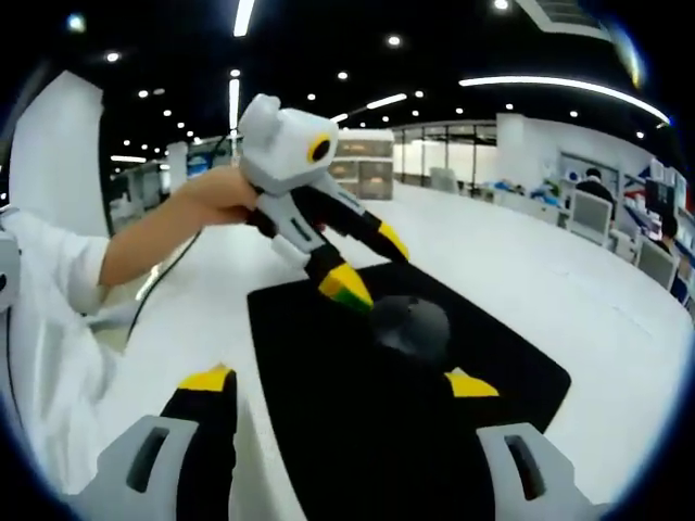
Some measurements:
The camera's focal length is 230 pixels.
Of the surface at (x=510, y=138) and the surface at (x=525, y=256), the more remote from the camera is the surface at (x=510, y=138).
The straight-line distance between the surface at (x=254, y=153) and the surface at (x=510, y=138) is 535 centimeters.
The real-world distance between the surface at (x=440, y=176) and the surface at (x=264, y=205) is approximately 292 centimeters.
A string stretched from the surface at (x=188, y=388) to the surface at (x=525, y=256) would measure 47 centimeters.
